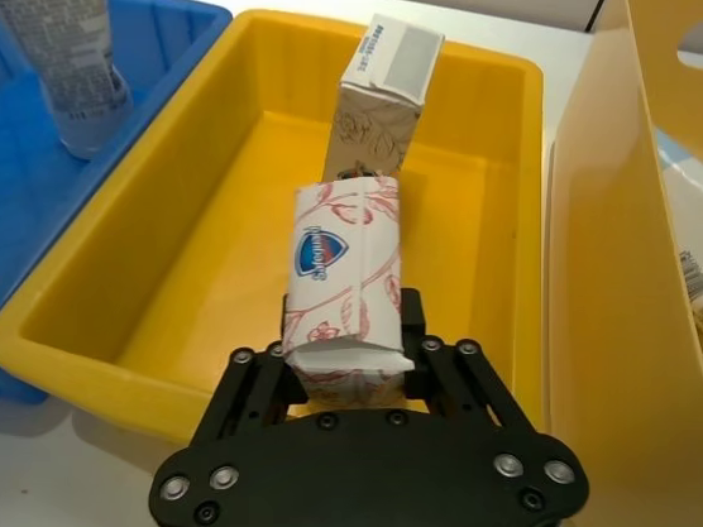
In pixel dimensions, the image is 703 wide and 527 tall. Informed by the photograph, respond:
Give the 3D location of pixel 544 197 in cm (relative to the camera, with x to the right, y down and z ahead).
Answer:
(11.8, -4.0, 30.6)

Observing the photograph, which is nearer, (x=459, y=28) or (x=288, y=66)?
(x=288, y=66)

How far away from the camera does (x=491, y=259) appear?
0.860 ft

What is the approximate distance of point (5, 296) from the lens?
6.41 inches

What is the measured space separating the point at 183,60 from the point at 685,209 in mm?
275

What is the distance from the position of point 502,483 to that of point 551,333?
0.153 m

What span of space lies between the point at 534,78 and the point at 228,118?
173mm

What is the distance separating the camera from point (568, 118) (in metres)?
0.299

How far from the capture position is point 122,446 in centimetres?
20.7

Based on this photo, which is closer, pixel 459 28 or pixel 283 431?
pixel 283 431

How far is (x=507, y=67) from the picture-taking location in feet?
0.895

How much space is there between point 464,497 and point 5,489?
0.626ft

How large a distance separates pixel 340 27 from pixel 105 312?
0.201 meters

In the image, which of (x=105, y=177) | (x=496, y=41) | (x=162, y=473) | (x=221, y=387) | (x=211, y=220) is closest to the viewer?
(x=162, y=473)

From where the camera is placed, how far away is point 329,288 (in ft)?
0.465

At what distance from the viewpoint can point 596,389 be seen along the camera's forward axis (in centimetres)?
17.6

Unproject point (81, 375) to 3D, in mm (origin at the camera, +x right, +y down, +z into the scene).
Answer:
(-85, 35, 153)

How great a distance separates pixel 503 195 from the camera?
0.861 feet

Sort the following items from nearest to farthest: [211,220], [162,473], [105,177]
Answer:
[162,473]
[105,177]
[211,220]

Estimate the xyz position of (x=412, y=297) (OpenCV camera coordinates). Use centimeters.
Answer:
(2.0, 1.1, 16.4)

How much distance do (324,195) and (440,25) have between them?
346 mm

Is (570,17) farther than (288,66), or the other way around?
(570,17)

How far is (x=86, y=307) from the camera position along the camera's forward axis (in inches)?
7.44
